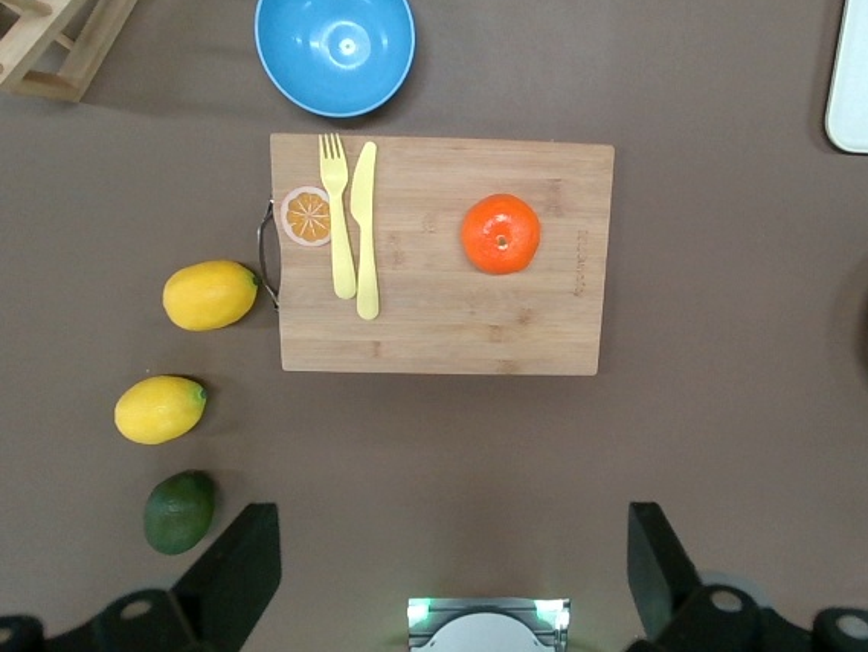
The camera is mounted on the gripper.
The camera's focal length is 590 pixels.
In OpenGL-style texture coordinates with v = 0 at the bottom of the image, which has the greater v, the orange @ (499, 228) or the dark green fruit @ (177, 515)?
(a) the orange
(b) the dark green fruit
a

Which word wrongly describes where the orange @ (499, 228) is relative to the dark green fruit @ (177, 515), left or right?
(a) right
(b) left
b

If this photo is mirrored horizontally, which side of the dark green fruit @ (177, 515) will the orange @ (499, 228) be on, left or right?
(a) right
(b) left
b

